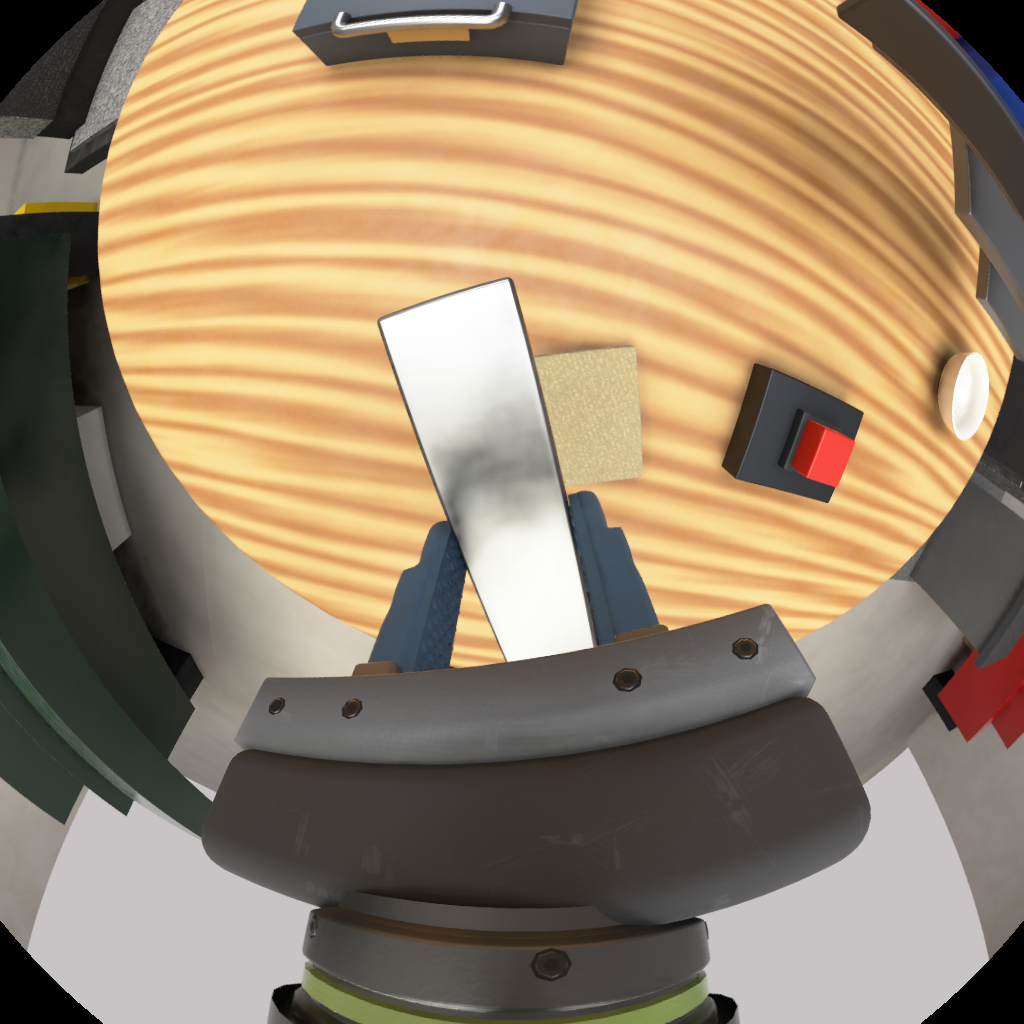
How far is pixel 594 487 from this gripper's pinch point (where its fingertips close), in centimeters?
19.9

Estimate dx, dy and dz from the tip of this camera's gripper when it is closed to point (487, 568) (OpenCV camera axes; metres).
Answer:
(-0.011, 0.015, -0.004)

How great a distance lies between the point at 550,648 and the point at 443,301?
0.482ft

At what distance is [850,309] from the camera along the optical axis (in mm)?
241

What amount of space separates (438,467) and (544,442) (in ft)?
0.119

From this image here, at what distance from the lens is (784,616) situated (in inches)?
16.52

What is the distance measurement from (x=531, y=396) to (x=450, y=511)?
0.049 m

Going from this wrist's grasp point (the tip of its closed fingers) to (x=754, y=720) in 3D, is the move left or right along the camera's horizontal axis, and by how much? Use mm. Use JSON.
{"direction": "right", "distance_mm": 33}

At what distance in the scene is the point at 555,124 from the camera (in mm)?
192

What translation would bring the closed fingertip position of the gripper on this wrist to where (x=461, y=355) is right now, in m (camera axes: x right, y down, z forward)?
(-0.017, -0.054, -0.042)

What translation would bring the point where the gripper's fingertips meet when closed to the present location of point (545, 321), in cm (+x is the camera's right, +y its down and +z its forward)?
(2.4, -14.9, 11.8)

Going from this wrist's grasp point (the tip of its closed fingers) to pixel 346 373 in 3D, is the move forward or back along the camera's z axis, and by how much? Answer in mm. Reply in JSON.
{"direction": "forward", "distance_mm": 137}

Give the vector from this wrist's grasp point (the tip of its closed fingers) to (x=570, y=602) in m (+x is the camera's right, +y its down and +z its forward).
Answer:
(0.022, 0.031, 0.004)

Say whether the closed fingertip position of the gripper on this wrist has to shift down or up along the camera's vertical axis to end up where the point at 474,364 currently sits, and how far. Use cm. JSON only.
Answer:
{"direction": "up", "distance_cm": 5.1}

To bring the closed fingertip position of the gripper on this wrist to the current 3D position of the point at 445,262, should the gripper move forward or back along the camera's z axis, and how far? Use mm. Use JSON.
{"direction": "forward", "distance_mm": 96}

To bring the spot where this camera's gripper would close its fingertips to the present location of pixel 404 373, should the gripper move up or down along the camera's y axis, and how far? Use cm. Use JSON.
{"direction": "up", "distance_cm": 4.9}

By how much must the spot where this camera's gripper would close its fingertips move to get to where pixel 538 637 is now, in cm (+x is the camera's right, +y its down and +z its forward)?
(1.0, 4.9, 1.4)

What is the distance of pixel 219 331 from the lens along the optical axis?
26.5 centimetres

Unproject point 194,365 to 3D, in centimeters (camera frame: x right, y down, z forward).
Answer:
(-30.9, -14.3, 27.8)

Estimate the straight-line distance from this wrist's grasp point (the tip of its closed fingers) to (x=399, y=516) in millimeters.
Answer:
227
